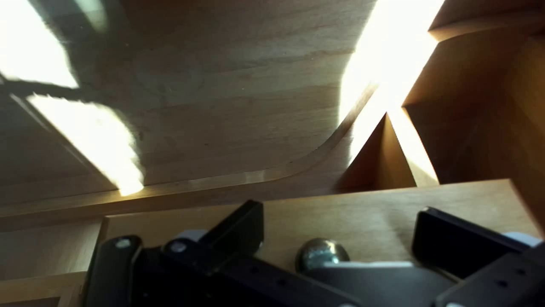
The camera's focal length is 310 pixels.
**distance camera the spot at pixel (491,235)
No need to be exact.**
0.11 m.

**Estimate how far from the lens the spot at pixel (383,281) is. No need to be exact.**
0.09 m.

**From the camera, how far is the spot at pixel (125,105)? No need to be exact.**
0.30 m.

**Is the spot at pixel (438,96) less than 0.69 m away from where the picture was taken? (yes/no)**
Yes.

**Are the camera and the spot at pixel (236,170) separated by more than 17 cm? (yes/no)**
Yes.

